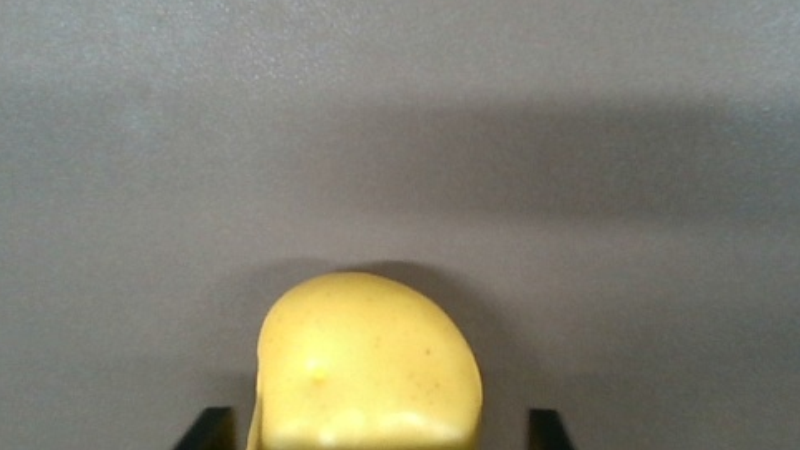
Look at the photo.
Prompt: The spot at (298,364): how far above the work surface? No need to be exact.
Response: roughly 0.04 m

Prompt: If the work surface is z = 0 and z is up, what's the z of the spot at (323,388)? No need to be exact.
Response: roughly 0.04 m

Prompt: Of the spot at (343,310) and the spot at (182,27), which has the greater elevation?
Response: the spot at (343,310)

